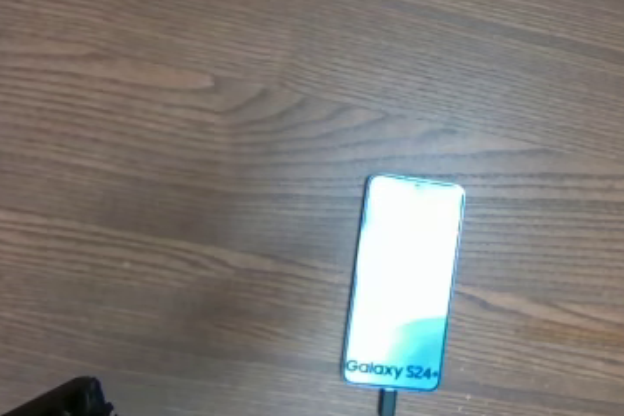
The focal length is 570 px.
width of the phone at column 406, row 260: 7.4 centimetres.
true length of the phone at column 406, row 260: 15.6 centimetres.
